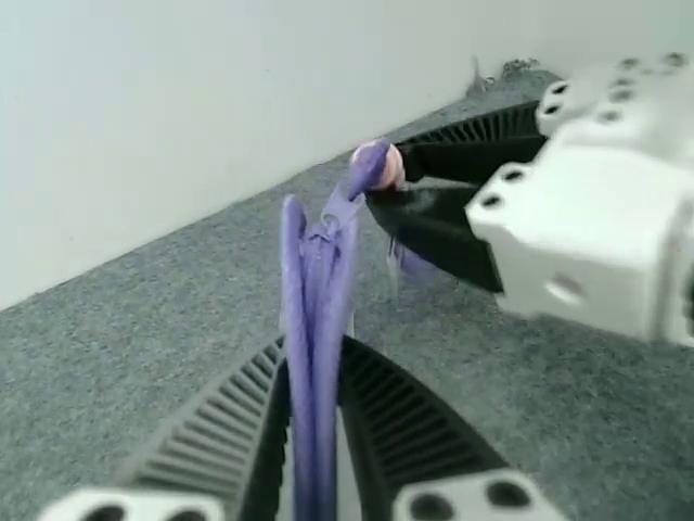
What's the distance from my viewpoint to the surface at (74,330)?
Depth: 436 mm.
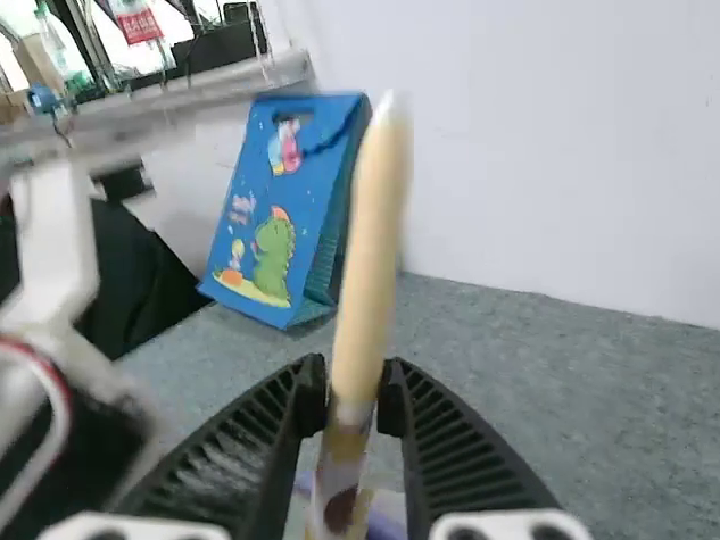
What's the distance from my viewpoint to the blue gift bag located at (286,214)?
Depth: 590 mm.
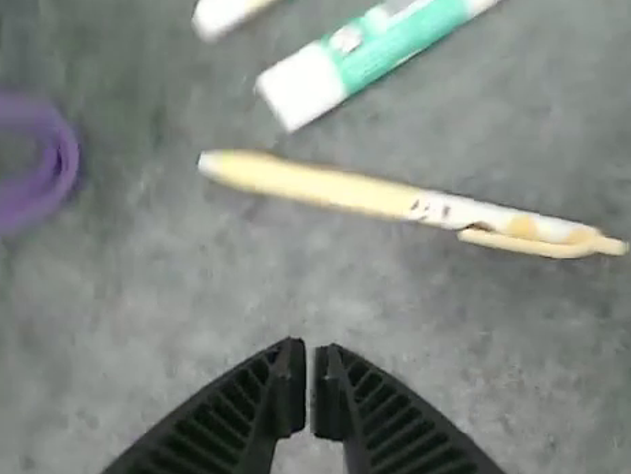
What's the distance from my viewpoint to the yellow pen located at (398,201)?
Depth: 211 mm.
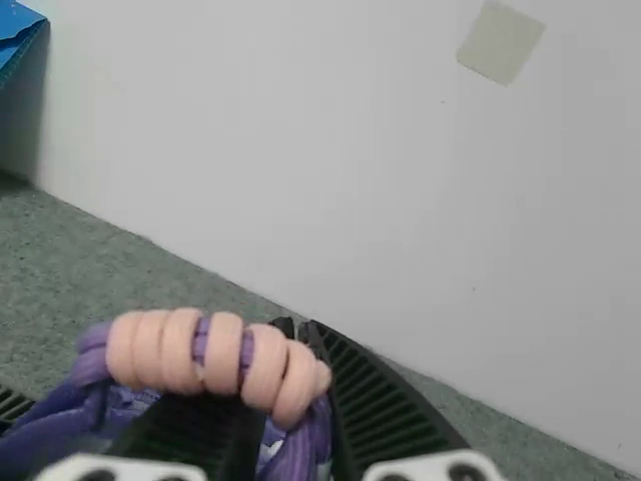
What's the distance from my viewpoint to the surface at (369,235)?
Depth: 517 mm.
